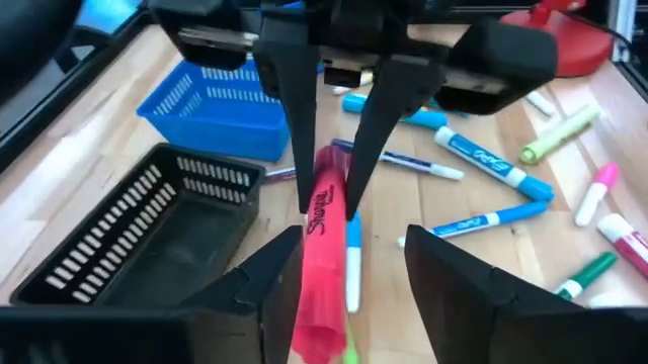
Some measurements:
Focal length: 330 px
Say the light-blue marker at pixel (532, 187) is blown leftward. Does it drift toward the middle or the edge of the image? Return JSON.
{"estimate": "the middle"}
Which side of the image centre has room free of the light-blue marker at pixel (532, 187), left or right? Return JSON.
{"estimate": "left"}
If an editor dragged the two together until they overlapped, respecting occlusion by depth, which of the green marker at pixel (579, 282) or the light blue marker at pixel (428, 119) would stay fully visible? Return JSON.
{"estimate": "the green marker"}
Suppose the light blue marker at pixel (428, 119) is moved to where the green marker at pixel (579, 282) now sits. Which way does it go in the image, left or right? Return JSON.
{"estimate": "right"}
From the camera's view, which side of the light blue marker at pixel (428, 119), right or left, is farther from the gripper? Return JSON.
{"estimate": "right"}
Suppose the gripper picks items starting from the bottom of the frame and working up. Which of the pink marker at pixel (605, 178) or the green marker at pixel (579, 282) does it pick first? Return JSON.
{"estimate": "the green marker"}
